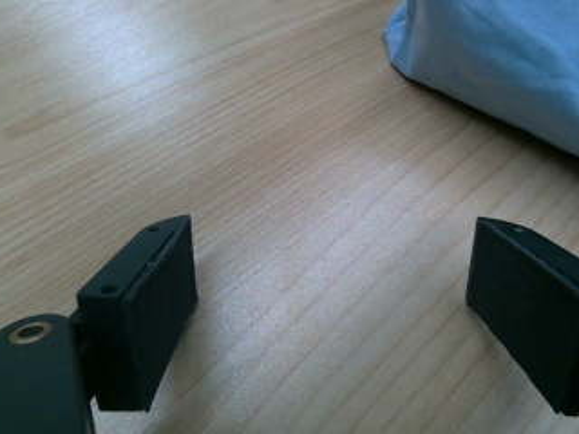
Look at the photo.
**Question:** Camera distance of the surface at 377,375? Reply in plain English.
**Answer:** In this image, the depth of the surface at 377,375 is roughly 0.09 meters.

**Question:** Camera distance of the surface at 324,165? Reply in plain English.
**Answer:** In this image, the depth of the surface at 324,165 is roughly 0.12 meters.

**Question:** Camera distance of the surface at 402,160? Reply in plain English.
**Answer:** In this image, the depth of the surface at 402,160 is roughly 0.12 meters.

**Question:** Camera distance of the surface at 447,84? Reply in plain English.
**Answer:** In this image, the depth of the surface at 447,84 is roughly 0.13 meters.

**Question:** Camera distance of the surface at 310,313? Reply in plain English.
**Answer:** In this image, the depth of the surface at 310,313 is roughly 0.10 meters.

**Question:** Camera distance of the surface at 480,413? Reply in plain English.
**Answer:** In this image, the depth of the surface at 480,413 is roughly 0.09 meters.

